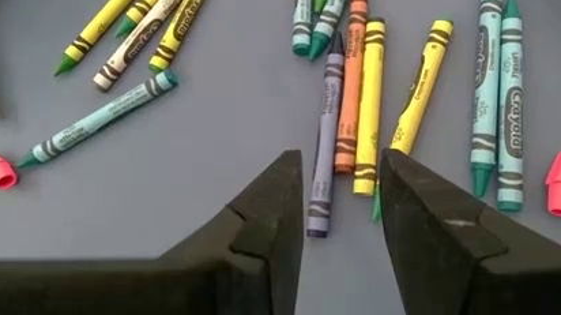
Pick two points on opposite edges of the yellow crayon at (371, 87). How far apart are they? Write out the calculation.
Real size ≈ 7.8 cm
Edge pixels: (364, 193), (377, 18)
Size in pixels = √((377 − 364)² + (193 − 18)²) = 175 px
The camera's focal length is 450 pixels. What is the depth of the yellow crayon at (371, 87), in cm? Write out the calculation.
Distance = focal length × real size / size in pixels = 450 × 7.8 / 175 = 20.1 cm
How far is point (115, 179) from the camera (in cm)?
21.1
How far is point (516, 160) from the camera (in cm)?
16.7
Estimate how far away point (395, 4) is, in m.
0.209
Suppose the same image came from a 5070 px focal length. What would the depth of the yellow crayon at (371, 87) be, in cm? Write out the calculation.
Distance = focal length × real size / size in pixels = 5070 × 7.8 / 175 = 226.0 cm
